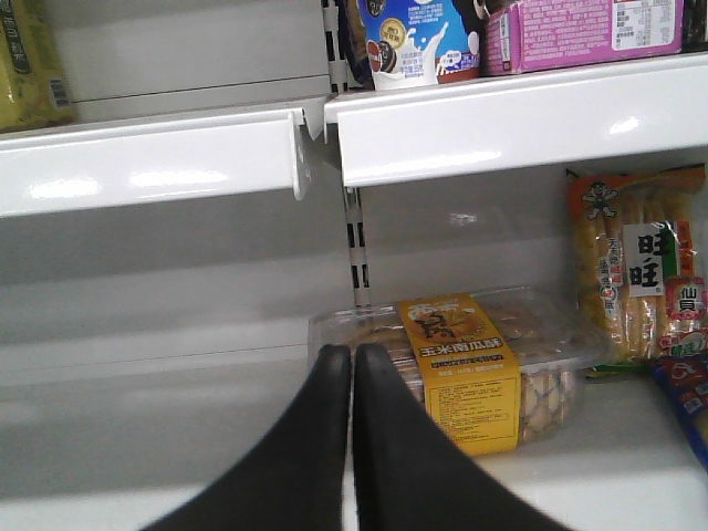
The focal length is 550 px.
What is the true length of the yellow label at x=468, y=365, not its size in pixels? Tell me briefly.

Probably 0.146 m.

Who is nearer to the camera, the snack bag at x=639, y=276 or the yellow label at x=468, y=365? Answer in a sentence.

The yellow label is in front.

Give your best guess for how wide the yellow label at x=468, y=365 is. Tell me briefly.

roughly 0.072 m

Estimate the true distance between the snack bag at x=639, y=276 and the yellow label at x=468, y=365. Tell me briefly.

Looks like 0.219 m.

